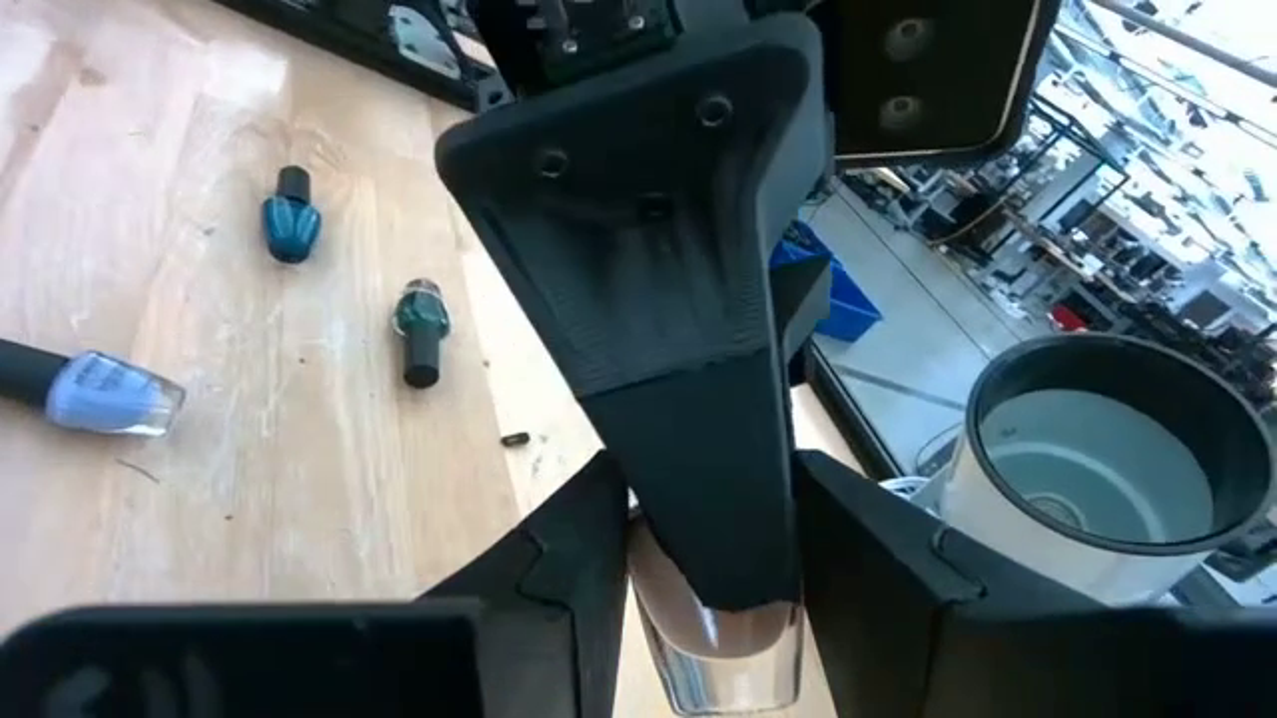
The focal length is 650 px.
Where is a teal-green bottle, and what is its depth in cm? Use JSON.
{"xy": [420, 332], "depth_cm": 30.0}
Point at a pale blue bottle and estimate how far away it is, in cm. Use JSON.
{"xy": [104, 393], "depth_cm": 19.7}
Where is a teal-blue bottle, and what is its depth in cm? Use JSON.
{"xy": [292, 216], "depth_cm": 30.2}
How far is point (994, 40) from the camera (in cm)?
12.9
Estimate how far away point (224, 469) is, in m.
0.216
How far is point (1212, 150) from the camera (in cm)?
397.6
